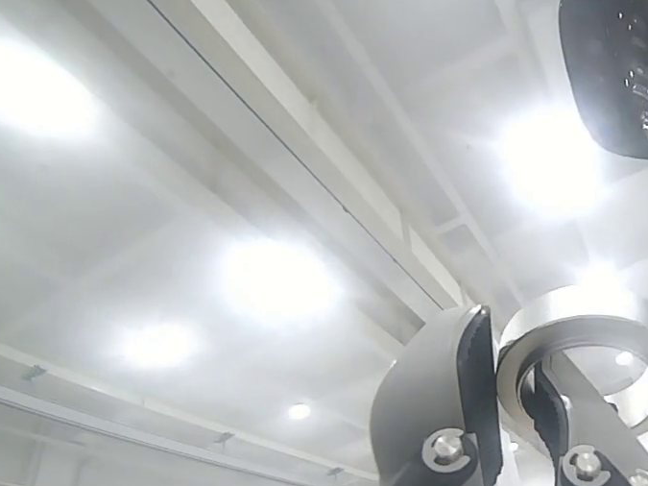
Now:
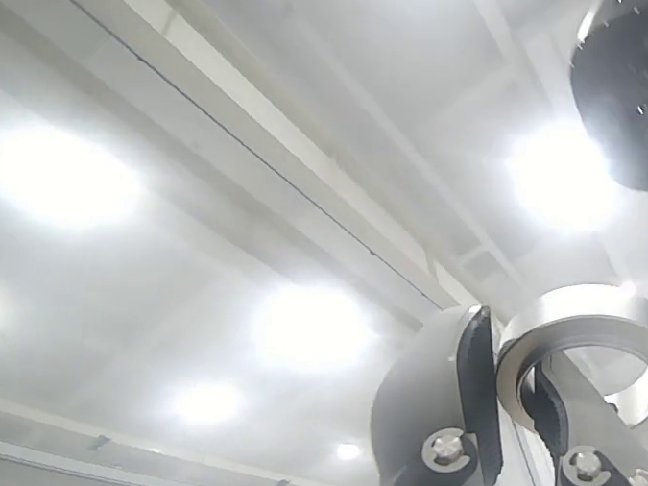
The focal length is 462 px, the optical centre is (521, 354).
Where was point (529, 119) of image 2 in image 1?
[523, 95]
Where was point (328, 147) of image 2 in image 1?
[312, 93]
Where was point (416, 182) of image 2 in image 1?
[400, 144]
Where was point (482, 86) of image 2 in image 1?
[479, 54]
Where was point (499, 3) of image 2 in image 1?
out of view
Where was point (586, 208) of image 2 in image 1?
[569, 195]
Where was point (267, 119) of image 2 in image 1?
[249, 54]
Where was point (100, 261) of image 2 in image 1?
[53, 182]
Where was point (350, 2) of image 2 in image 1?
out of view
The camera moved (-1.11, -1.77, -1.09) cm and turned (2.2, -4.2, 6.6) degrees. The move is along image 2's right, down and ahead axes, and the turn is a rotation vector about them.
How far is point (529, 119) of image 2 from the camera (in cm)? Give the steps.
Match in image 1: (523, 95)
Lens distortion: small
With the camera's turn undone = (523, 95) rotated by (-2.2, 4.2, -6.6) degrees = (528, 117)
Shift in y = 117 - 119 = -2 px, too small to triangulate
Depth by eye ≈ 469.8 cm
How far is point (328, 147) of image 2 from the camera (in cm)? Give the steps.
Match in image 1: (312, 93)
Lens distortion: too large to triangulate
Depth by eye ≈ 443.2 cm
